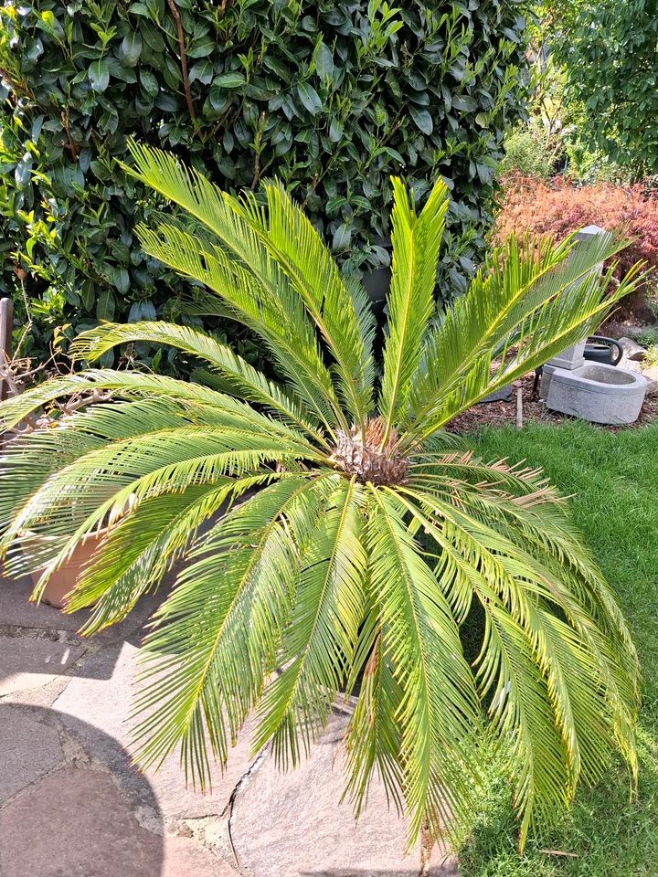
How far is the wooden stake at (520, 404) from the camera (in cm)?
456.6
